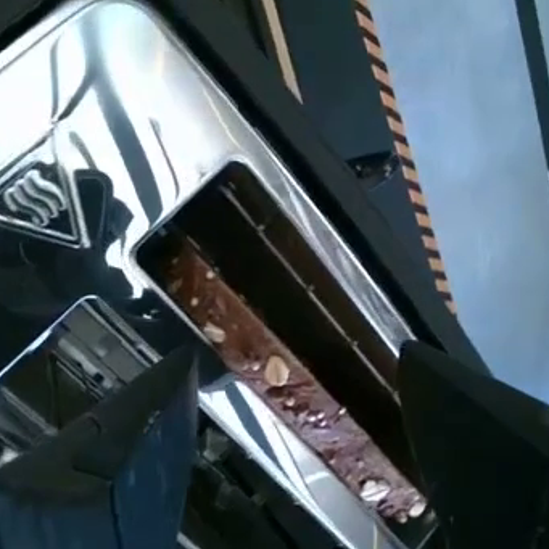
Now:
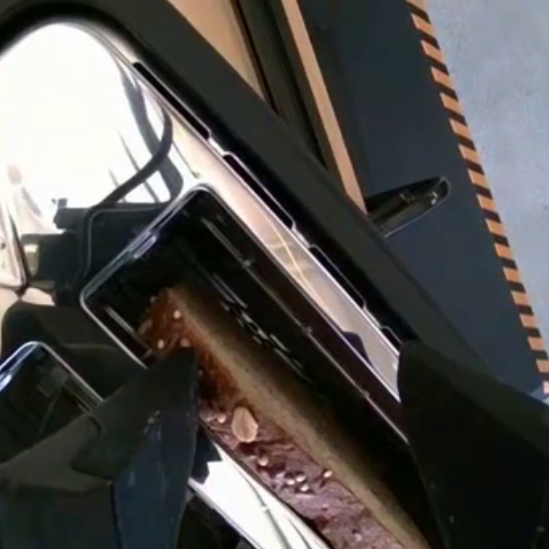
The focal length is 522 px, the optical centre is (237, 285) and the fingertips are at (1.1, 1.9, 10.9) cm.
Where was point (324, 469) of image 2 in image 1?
[339, 407]
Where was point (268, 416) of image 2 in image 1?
[294, 364]
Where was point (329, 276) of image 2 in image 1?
[336, 237]
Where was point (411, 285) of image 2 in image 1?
[402, 251]
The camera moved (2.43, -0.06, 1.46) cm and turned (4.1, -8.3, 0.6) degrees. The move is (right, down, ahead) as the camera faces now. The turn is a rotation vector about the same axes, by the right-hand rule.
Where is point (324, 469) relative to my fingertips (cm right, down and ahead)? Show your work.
In image 1: (339, 407)
Lens distortion: small
Corrected for the turn = (339, 407) rotated by (-4.1, 8.3, -0.6) degrees = (425, 452)
Parallax in x = 425 - 324 = 101 px
Pixels from centre = 425 - 237 = 188 px
Depth = (focal length × move right - pixels from centre × move ahead) / parallax = (522 × 2.43 - 188 × 1.46) / 101 = (1268.46 - 274.48) / 101 = 993.98 / 101 = 9.8 cm
Right of the camera = (x - centre x) × depth / focal length = (324 - 237) × 9.8 / 522 = 1.6 cm
Down from the camera = (y - centre y) × depth / focal length = (469 - 285) × 9.8 / 522 = 3.5 cm
From the fingertips = (right, down, depth) - fingertips = (1.6, 3.5, 9.8) - (1.1, 1.9, 10.9) = (0.5, 1.6, -1.1) cm
Would closing now pinch that exact spot? maybe
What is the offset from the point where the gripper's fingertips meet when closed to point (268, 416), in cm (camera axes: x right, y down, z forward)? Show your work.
In image 1: (294, 364)
Lens distortion: small
Corrected for the turn = (294, 364) rotated by (-4.1, 8.3, -0.6) degrees = (375, 404)
Parallax in x = 375 - 268 = 107 px
Pixels from centre = 375 - 237 = 138 px
Depth = (focal length × move right - pixels from centre × move ahead) / parallax = (522 × 2.43 - 138 × 1.46) / 107 = (1268.46 - 201.48) / 107 = 1066.98 / 107 = 10.0 cm
Right of the camera = (x - centre x) × depth / focal length = (268 - 237) × 10.0 / 522 = 0.6 cm
Down from the camera = (y - centre y) × depth / focal length = (416 - 285) × 10.0 / 522 = 2.5 cm
From the fingertips = (right, down, depth) - fingertips = (0.6, 2.5, 10.0) - (1.1, 1.9, 10.9) = (-0.5, 0.6, -0.9) cm
Would closing now pinch that exact spot? yes
